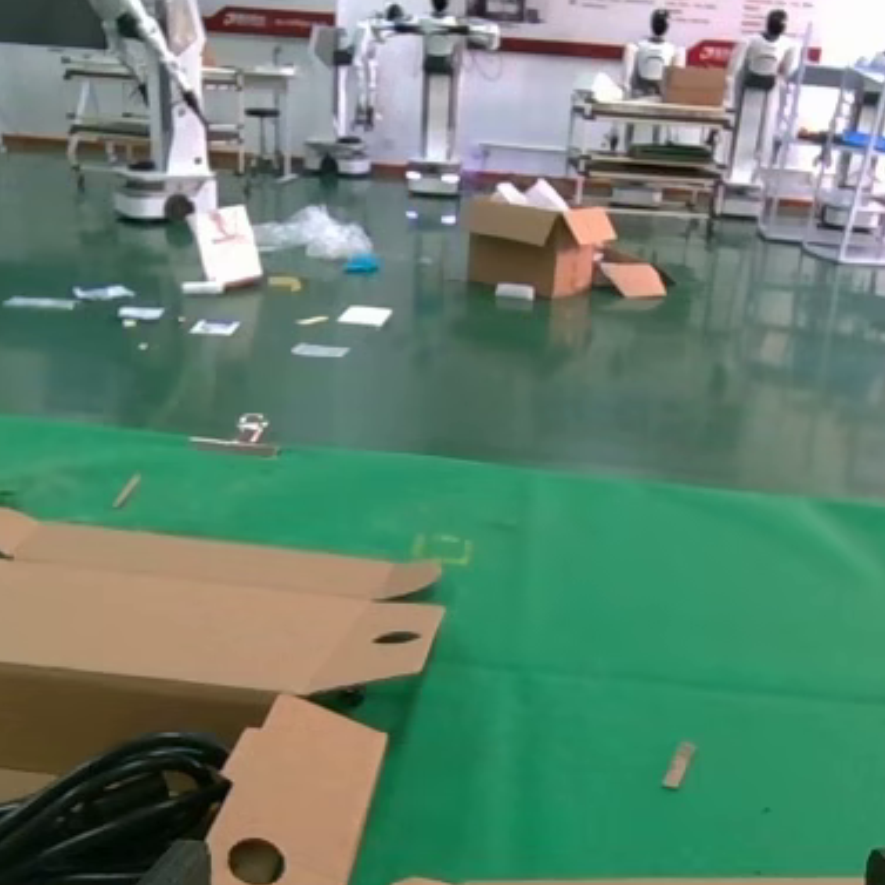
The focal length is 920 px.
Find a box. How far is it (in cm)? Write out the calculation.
Position in the image: (538, 247)
Endpoints: (469, 244), (593, 255)
Apparent span = √((593 - 469)² + (255 - 244)²) = 124 px
Real span ≈ 56.1 cm
Distance from the camera = focal length × real span / apparent span = 920 × 56.1 / 124 = 416.2 cm
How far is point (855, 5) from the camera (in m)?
5.147
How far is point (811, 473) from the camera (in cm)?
265.6
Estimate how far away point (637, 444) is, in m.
2.784
